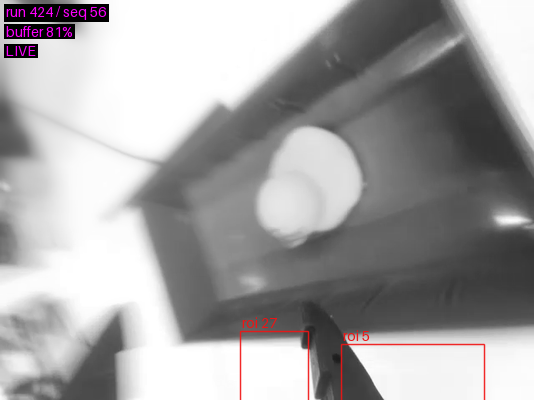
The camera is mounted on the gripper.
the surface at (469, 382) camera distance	14.9 cm
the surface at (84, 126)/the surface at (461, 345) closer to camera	the surface at (461, 345)
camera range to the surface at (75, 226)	47.4 cm
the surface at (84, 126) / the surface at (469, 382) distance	48.5 cm
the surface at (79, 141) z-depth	44.0 cm
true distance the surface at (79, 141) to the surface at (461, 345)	49.8 cm
